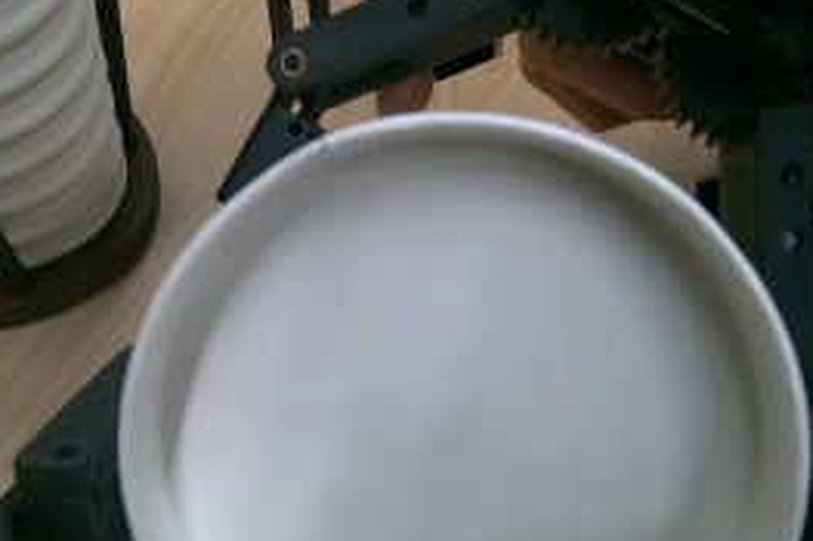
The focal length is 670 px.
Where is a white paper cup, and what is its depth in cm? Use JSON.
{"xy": [465, 409], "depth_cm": 7.1}
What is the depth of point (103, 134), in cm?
19.5
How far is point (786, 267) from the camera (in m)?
0.11
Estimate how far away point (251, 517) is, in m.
0.07
